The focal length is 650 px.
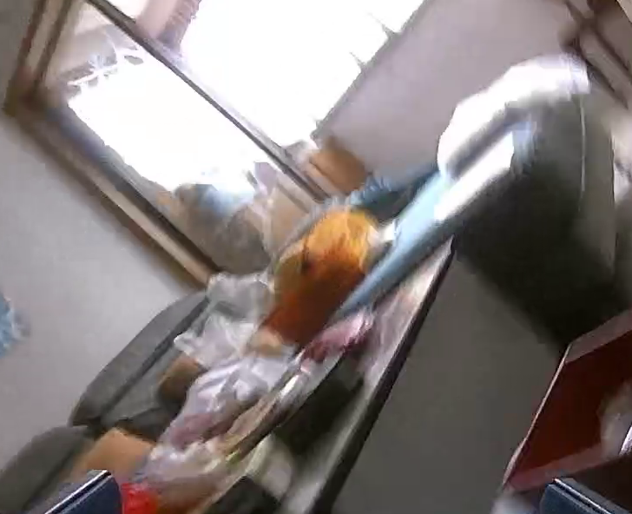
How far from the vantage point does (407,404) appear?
788 mm

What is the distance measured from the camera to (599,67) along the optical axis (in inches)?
110.62

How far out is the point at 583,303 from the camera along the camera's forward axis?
1146 mm

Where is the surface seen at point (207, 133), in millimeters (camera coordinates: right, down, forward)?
(-565, -649, 3307)

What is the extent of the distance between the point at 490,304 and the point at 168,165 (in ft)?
7.669

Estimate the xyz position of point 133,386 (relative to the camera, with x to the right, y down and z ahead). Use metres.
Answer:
(-0.613, 0.423, 2.074)

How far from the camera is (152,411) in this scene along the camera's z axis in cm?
193.1

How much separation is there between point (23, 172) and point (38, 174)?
8.1 cm

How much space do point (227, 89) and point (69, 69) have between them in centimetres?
91.8

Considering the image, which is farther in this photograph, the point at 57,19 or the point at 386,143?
the point at 386,143

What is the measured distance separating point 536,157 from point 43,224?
2350mm

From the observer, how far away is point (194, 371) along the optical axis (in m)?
1.923

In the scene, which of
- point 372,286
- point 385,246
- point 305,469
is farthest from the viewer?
point 385,246

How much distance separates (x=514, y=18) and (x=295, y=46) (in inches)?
47.26

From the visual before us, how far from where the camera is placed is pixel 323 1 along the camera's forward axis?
10.758 ft

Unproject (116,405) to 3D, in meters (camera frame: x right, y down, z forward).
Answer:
(-0.654, 0.474, 2.007)

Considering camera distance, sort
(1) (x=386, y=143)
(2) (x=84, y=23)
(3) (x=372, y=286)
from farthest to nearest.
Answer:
(1) (x=386, y=143)
(2) (x=84, y=23)
(3) (x=372, y=286)

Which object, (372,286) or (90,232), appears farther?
(90,232)

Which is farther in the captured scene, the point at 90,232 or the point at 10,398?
the point at 90,232

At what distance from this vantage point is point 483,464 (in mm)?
801

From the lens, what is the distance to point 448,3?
3114 mm

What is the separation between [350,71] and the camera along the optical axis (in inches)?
135.70

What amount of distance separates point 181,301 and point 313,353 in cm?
146.8
